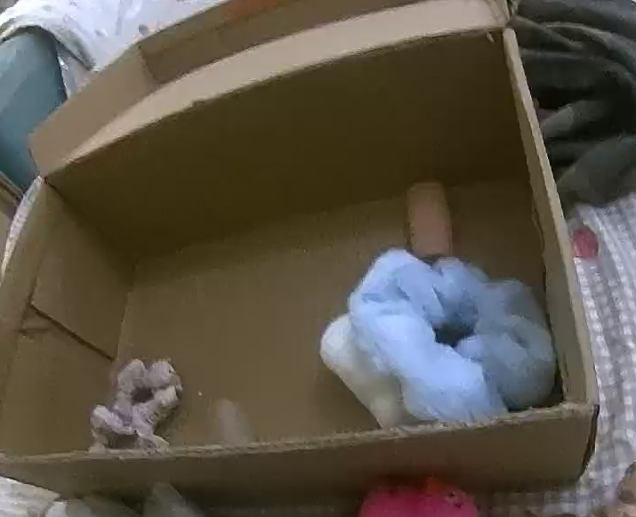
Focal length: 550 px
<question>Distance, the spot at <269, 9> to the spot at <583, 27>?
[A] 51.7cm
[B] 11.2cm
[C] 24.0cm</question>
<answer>C</answer>
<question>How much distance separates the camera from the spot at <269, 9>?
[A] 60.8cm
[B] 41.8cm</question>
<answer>B</answer>
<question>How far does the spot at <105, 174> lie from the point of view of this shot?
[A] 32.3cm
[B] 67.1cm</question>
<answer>A</answer>
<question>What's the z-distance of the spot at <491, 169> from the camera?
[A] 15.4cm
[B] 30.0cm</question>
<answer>B</answer>
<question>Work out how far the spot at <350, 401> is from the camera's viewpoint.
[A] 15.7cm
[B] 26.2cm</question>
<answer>B</answer>
